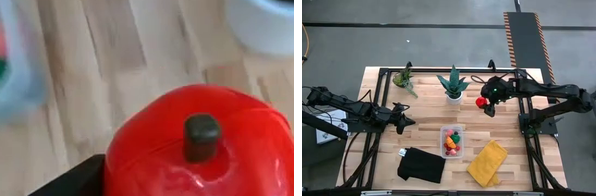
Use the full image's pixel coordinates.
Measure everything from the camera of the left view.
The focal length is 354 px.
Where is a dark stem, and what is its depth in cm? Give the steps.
Pixel: (200, 134)
Edge pixels: (202, 113), (202, 161)
Size in pixels = 161 − 113 = 48 px
True size ≈ 1.1 cm
Distance = focal length × true size ÷ size in pixels = 354 × 1.1 ÷ 48 = 8.1 cm
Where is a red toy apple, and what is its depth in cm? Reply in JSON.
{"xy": [205, 183], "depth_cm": 8.0}
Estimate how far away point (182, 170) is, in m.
0.08
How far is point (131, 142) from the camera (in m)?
0.09
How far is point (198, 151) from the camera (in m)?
0.08
